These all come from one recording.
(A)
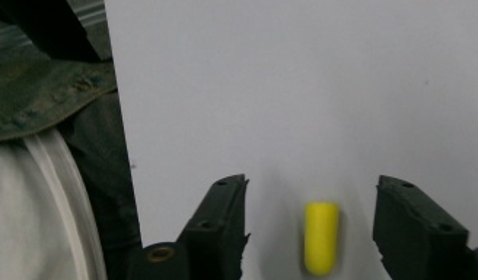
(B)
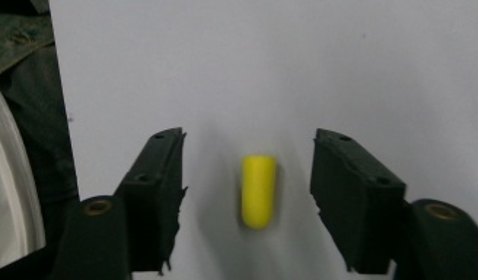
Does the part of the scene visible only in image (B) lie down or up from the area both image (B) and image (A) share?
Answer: down
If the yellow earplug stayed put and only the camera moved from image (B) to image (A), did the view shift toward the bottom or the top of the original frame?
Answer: the top
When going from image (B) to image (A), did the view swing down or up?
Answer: up
